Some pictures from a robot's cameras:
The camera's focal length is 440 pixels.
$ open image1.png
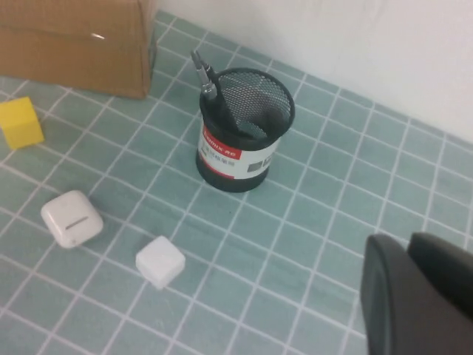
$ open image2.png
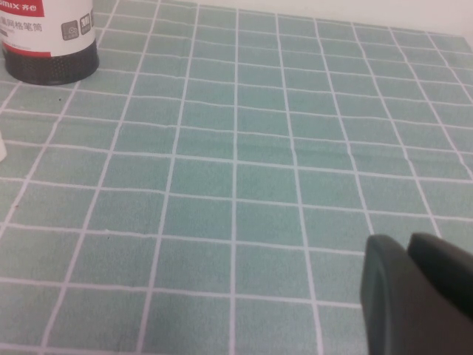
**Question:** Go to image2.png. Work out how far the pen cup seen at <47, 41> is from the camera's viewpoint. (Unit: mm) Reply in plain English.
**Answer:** The depth is 386 mm.

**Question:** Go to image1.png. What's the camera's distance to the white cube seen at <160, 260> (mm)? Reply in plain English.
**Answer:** The depth is 446 mm.

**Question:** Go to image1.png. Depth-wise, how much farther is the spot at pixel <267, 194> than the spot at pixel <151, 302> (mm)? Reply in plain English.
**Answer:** 113 mm behind.

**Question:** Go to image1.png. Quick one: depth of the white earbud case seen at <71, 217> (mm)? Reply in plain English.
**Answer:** Roughly 448 mm from the viewpoint.

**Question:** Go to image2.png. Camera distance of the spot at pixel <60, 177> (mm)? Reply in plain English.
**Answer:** 329 mm, roughly.

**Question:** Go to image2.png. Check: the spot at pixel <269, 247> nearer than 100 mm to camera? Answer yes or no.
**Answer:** No

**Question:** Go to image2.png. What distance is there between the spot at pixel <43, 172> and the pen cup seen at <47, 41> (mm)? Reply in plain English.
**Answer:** approx 128 mm

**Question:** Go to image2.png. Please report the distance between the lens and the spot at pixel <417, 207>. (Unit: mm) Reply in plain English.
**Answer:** 361 mm.

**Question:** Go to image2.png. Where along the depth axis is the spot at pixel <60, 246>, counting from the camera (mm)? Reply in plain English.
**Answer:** Roughly 285 mm from the viewpoint.

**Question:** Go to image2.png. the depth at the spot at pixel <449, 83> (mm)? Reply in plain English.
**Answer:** About 538 mm.

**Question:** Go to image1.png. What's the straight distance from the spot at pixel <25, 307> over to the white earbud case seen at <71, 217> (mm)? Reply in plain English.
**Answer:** approx 92 mm

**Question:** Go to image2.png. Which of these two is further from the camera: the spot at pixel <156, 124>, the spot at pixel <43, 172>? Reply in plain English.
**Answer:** The spot at pixel <156, 124> is farther.

